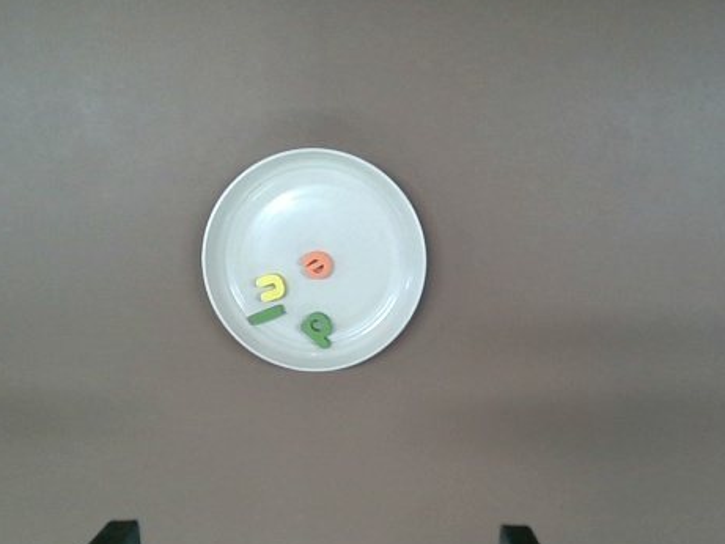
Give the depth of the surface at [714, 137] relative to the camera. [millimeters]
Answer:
550
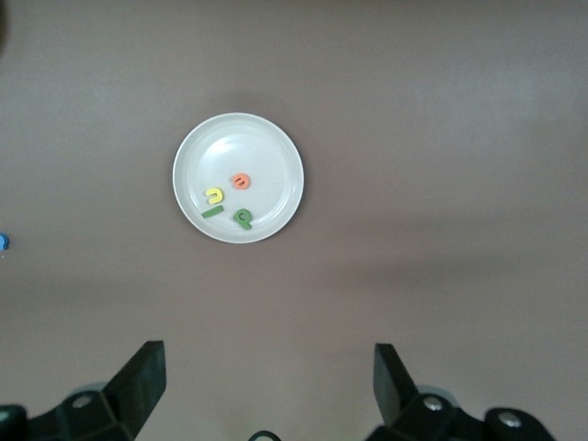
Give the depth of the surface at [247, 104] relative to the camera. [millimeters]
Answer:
545
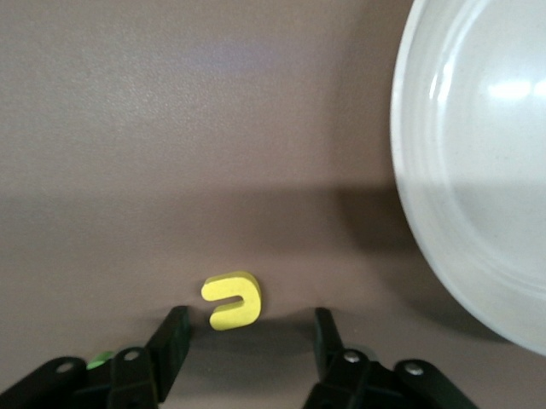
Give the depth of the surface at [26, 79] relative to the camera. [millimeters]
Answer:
138
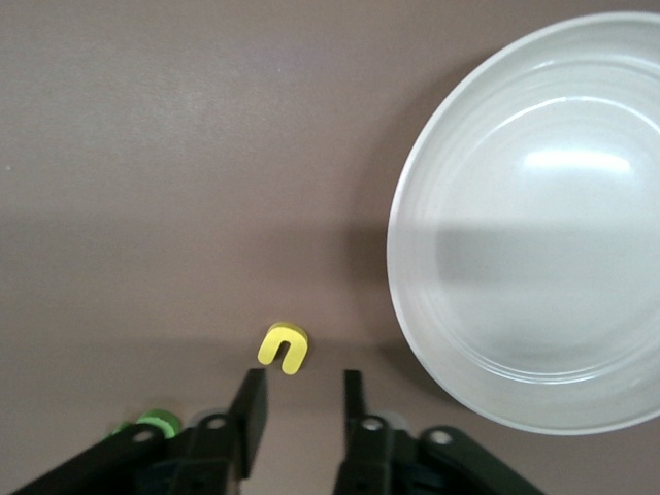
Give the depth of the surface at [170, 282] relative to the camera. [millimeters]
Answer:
210
